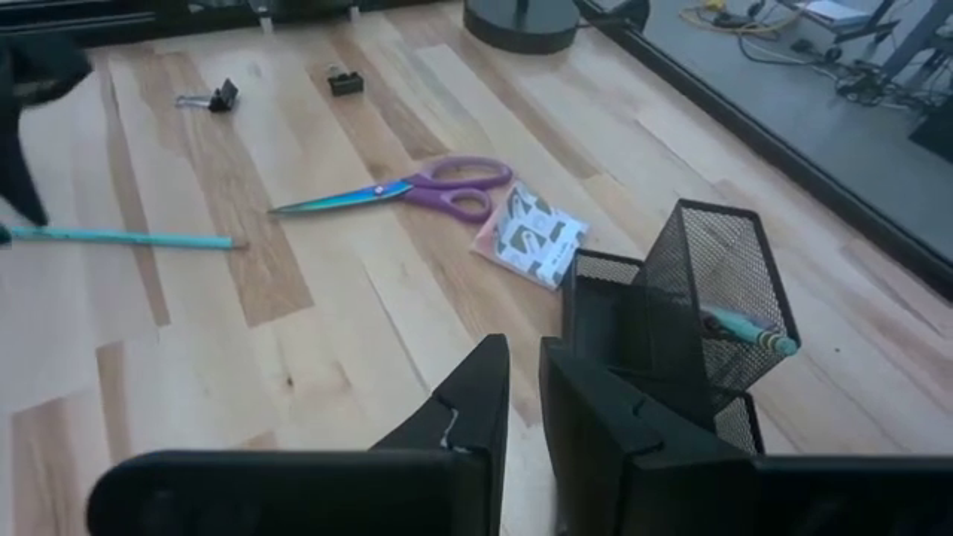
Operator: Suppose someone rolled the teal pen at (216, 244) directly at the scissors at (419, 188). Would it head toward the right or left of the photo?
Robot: Right
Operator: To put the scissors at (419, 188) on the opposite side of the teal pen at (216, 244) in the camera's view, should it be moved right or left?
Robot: Left
